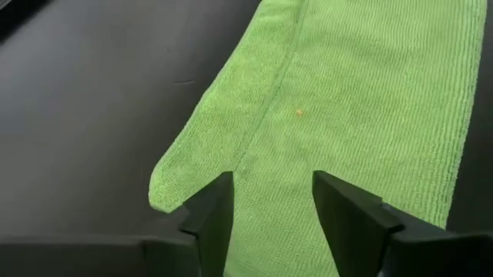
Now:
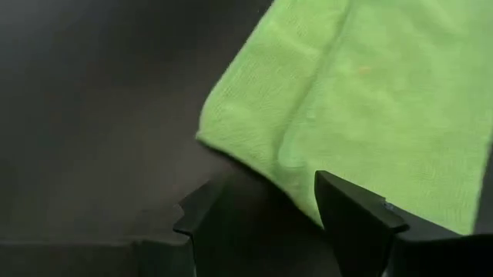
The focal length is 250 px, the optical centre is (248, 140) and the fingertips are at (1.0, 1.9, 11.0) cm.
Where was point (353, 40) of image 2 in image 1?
[288, 86]
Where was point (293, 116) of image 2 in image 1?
[228, 170]
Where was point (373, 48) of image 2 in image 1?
[310, 88]
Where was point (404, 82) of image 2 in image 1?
[346, 115]
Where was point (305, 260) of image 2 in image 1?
out of view
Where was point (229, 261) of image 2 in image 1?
out of view
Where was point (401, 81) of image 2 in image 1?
[343, 114]
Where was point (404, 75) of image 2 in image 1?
[347, 108]
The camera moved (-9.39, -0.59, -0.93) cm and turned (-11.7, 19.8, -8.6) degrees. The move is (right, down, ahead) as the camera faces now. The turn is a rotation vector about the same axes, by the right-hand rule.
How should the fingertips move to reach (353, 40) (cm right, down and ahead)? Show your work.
Same point in image 1: (288, 86)
Lens distortion: small
With the camera's turn undone = (288, 86) rotated by (11.7, -19.8, 8.6) degrees = (213, 30)
Disparity in x = 213 - 353 = -140 px
Pixels from centre = 213 - 248 = -35 px
Depth = (focal length * move right - pixels from centre * move ahead) / disparity = (250 * (-9.39) - (-35) * (-0.93)) / (-140) = (-2347.5 - 32.55) / (-140) = -2380.05 / (-140) = 17.0 cm
Right of the camera = (x - centre x) * depth / focal length = (353 - 248) * 17.0 / 250 = 7.1 cm
Down from the camera = (y - centre y) * depth / focal length = (40 - 140) * 17.0 / 250 = -6.8 cm
From the fingertips = (right, down, depth) - fingertips = (7.1, -6.8, 17.0) - (1.0, 1.9, 11.0) = (6.1, -8.7, 6.0) cm
Between the fingers? no
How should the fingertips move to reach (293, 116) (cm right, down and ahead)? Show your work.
Same point in image 1: (228, 170)
Lens distortion: small
With the camera's turn undone = (228, 170) rotated by (11.7, -19.8, 8.6) degrees = (134, 108)
Disparity in x = 134 - 293 = -159 px
Pixels from centre = 134 - 248 = -114 px
Depth = (focal length * move right - pixels from centre * move ahead) / disparity = (250 * (-9.39) - (-114) * (-0.93)) / (-159) = (-2347.5 - 106.02) / (-159) = -2453.52 / (-159) = 15.4 cm
Right of the camera = (x - centre x) * depth / focal length = (293 - 248) * 15.4 / 250 = 2.8 cm
Down from the camera = (y - centre y) * depth / focal length = (116 - 140) * 15.4 / 250 = -1.5 cm
From the fingertips = (right, down, depth) - fingertips = (2.8, -1.5, 15.4) - (1.0, 1.9, 11.0) = (1.8, -3.4, 4.4) cm
Between the fingers? no
